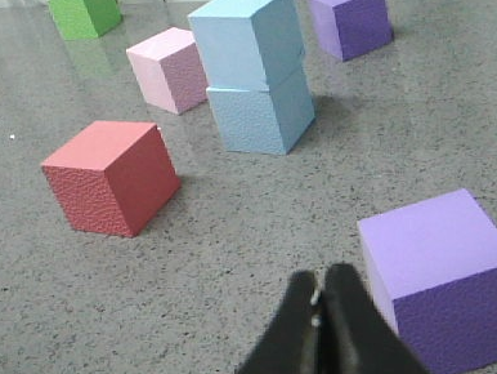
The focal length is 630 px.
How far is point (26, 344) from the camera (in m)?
0.389
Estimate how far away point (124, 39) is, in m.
0.843
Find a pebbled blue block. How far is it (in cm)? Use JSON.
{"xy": [249, 34], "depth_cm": 46.0}
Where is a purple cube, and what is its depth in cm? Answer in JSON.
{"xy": [443, 267], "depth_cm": 28.8}
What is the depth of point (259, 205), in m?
0.464
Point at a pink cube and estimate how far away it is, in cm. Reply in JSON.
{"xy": [165, 63], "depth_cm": 59.3}
